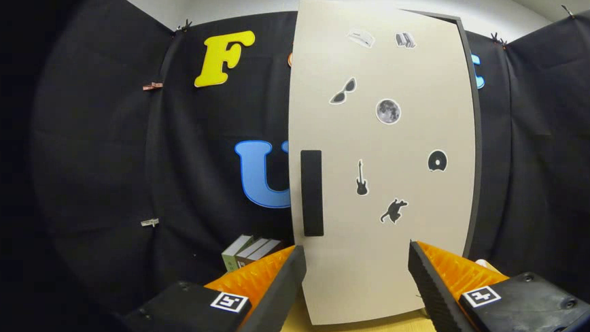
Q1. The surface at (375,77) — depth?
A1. 11.2 inches

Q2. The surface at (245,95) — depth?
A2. 33.4 inches

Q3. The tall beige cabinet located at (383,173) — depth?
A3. 11.7 inches

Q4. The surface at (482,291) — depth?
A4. 2.0 inches

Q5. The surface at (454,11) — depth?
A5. 29.8 inches

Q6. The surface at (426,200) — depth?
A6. 12.0 inches

